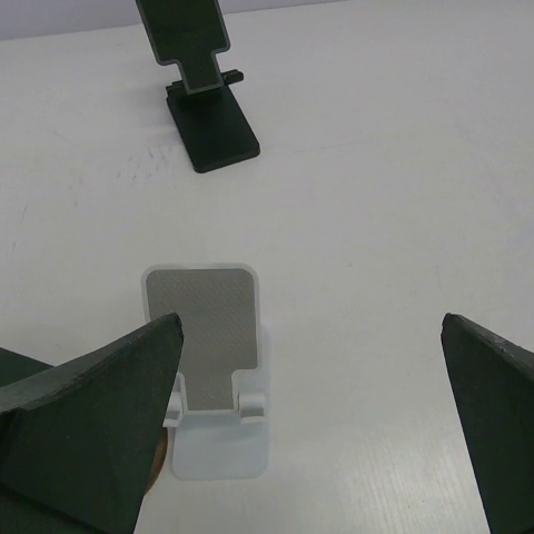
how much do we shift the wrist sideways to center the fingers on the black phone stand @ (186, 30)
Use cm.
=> left 11.2 centimetres
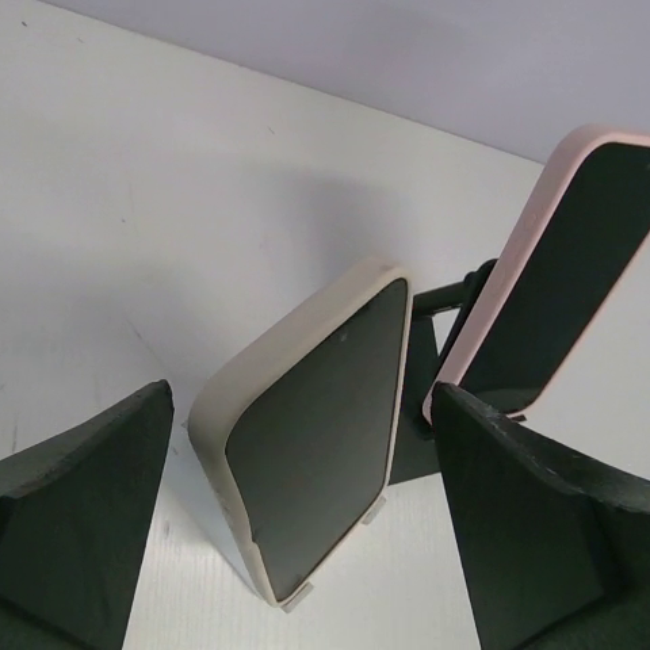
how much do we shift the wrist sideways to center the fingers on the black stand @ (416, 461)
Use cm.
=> right 7.1 centimetres
